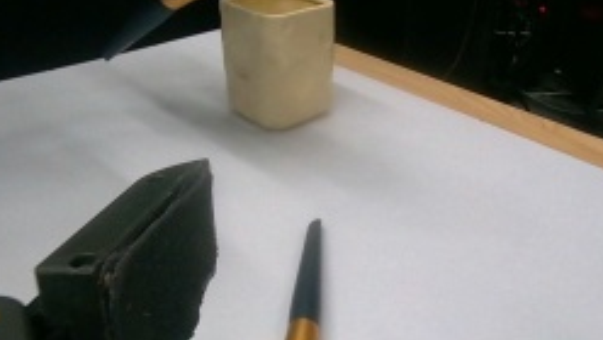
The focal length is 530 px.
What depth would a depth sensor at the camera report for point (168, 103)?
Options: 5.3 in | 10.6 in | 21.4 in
21.4 in
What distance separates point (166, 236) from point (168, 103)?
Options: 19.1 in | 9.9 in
19.1 in
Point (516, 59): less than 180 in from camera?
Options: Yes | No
Yes
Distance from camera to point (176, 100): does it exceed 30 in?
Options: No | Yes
No
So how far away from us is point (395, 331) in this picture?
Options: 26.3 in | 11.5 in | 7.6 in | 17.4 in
11.5 in
